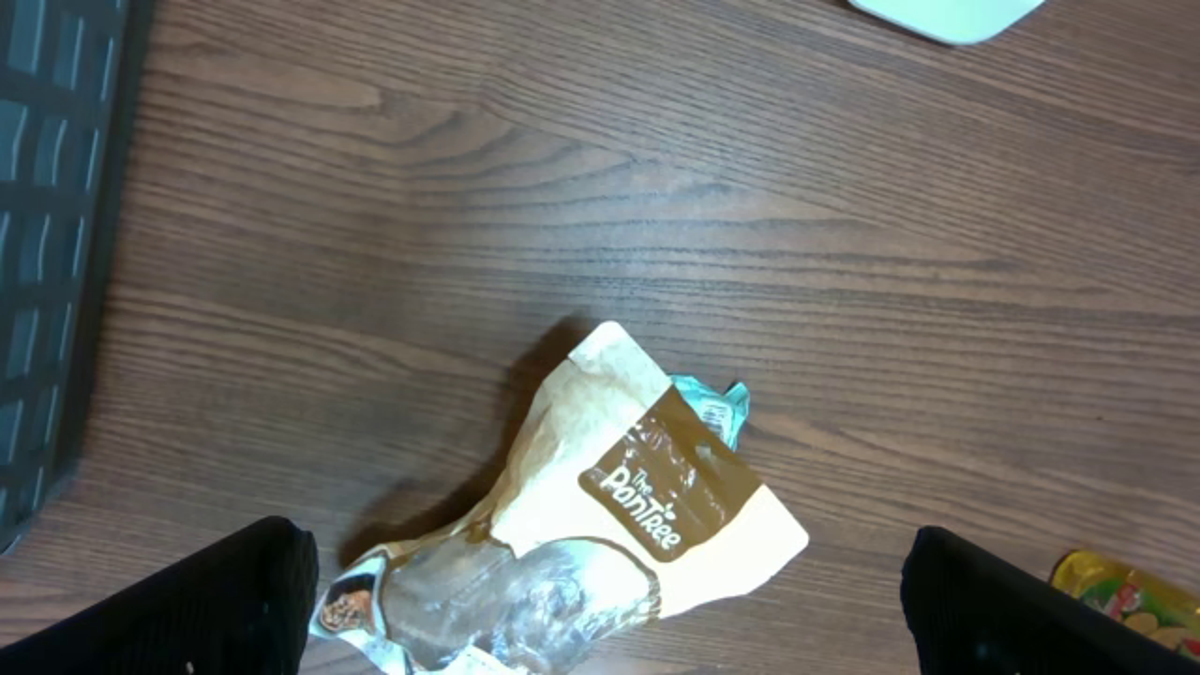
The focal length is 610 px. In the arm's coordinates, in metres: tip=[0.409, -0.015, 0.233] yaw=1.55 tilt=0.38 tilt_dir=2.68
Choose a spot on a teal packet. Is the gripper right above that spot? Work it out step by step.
Teal packet: pixel (722, 409)
Where the gripper would land: (527, 350)
Gap right in the picture ≈ 0.104 m
Gap up in the picture ≈ -0.032 m
Picture right, in the arm's axes = (cos(yaw), sin(yaw)) = (cos(1.55), sin(1.55)) = (0.021, 1.000)
Picture up, in the arm's axes = (-sin(yaw), cos(yaw)) = (-1.000, 0.021)
Move = gap right × picture right + gap up × picture up = 0.104 × (0.021, 1.000) + (-0.032) × (-1.000, 0.021) = (0.034, 0.103) m
New position = tip + move = (0.409, -0.015) + (0.034, 0.103) = (0.443, 0.088) m
Length of the move = √(0.034² + 0.103²) = 0.108 m
Lined up (within 0.02 m)? 0.108 ≥ 0.02, so no
